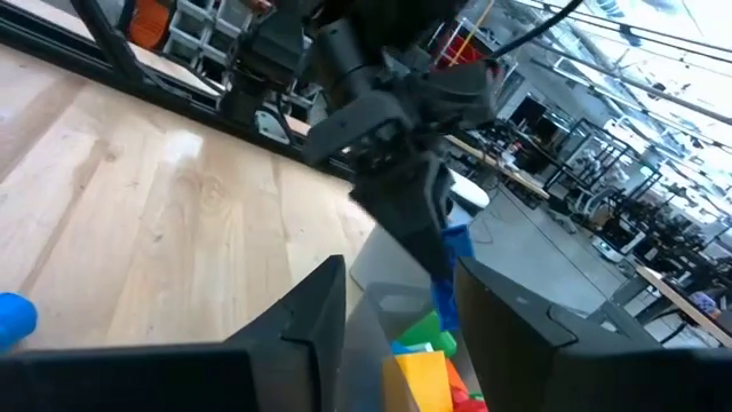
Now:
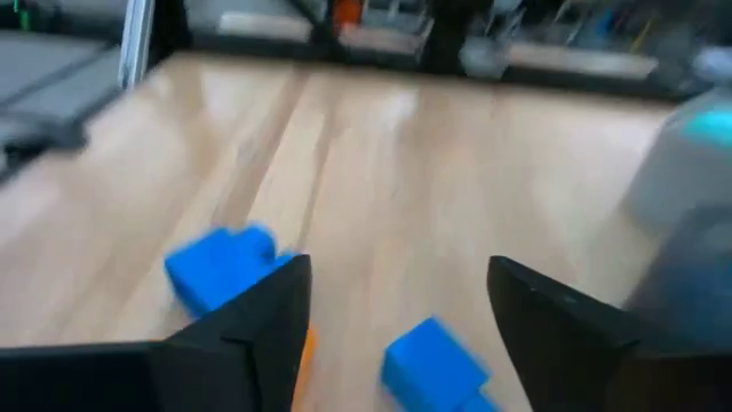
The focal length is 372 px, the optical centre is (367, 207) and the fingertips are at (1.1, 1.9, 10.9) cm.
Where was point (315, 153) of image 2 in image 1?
[73, 176]
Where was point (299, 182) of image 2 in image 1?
[43, 208]
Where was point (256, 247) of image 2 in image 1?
out of view
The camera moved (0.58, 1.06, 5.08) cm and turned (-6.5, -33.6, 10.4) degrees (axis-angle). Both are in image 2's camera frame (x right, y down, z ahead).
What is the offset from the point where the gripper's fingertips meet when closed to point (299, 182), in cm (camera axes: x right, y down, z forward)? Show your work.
Same point in image 1: (43, 208)
Lens distortion: small, but the parallax is too slight for a reliable depth
Depth by eye: about 31.0 cm
Right of the camera = (x - centre x) * depth / focal length = (299 - 367) * 31.0 / 372 = -5.7 cm
Down from the camera = (y - centre y) * depth / focal length = (182 - 207) * 31.0 / 372 = -2.1 cm
Offset = (right, down, depth) - fingertips = (-5.7, -2.1, 31.0) - (1.1, 1.9, 10.9) = (-6.8, -4.0, 20.1) cm
Between the fingers? no
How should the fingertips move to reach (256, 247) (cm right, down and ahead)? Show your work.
Same point in image 1: out of view, so can't triangulate
Depth by eye: about 20.9 cm
Right of the camera = (x - centre x) * depth / focal length = (256 - 367) * 20.9 / 372 = -6.2 cm
Down from the camera = (y - centre y) * depth / focal length = (247 - 207) * 20.9 / 372 = 2.2 cm
Offset = (right, down, depth) - fingertips = (-6.2, 2.2, 20.9) - (1.1, 1.9, 10.9) = (-7.3, 0.3, 10.0) cm
Between the fingers? no
